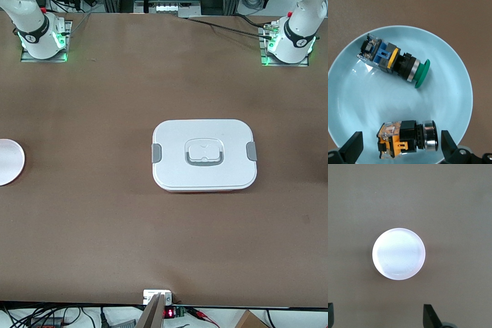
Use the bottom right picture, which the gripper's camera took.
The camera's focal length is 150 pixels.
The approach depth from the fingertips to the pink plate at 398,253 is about 38.8 centimeters.
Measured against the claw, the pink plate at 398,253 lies right.
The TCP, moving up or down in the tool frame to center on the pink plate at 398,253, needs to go 0.8 centimeters up.
